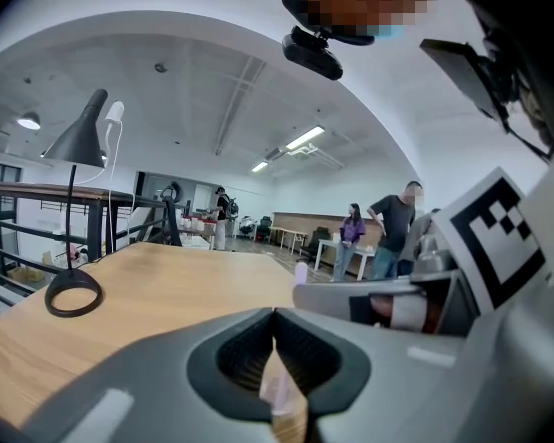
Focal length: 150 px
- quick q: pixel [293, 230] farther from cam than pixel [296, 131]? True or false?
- True
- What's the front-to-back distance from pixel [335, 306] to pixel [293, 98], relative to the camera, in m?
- 2.28 m
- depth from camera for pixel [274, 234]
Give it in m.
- 5.68 m
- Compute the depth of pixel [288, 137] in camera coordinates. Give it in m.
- 3.87 m
